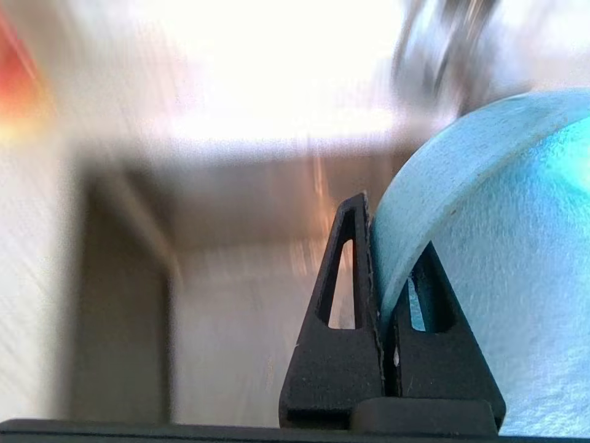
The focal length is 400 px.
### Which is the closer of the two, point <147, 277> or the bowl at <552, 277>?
bowl at <552, 277>

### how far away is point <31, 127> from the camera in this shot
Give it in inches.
9.8

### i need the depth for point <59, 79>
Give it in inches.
10.7

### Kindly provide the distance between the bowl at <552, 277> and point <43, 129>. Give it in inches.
11.0

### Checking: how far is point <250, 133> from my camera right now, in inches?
11.4

